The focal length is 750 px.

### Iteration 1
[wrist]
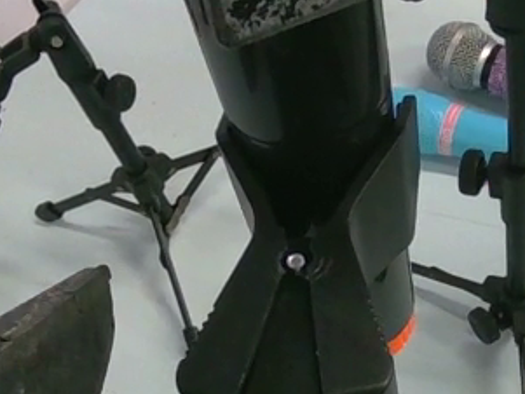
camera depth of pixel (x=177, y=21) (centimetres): 72.3

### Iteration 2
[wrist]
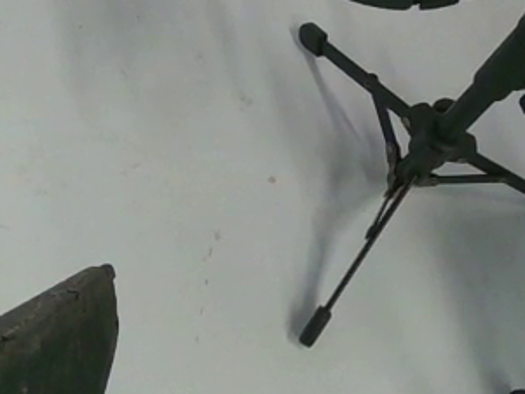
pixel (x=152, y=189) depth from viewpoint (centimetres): 41.0

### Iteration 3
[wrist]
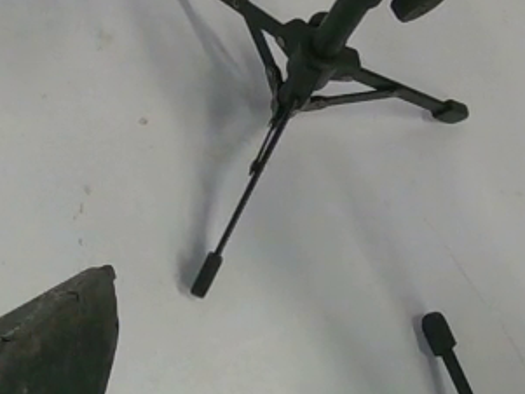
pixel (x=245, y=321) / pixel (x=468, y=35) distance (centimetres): 24.4
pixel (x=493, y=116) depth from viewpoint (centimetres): 46.0

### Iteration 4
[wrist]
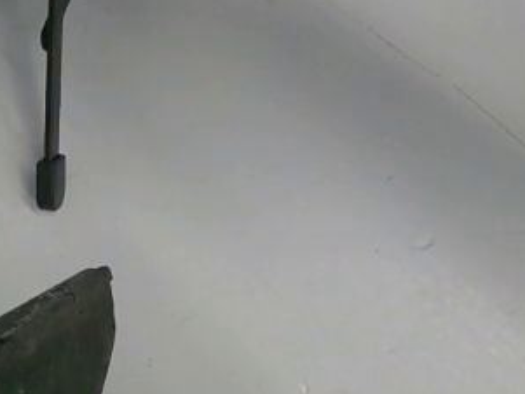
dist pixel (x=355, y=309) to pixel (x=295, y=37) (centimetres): 12.2
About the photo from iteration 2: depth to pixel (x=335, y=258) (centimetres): 41.8
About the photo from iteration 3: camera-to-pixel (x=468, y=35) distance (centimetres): 47.8
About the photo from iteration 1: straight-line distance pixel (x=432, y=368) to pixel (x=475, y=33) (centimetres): 25.1
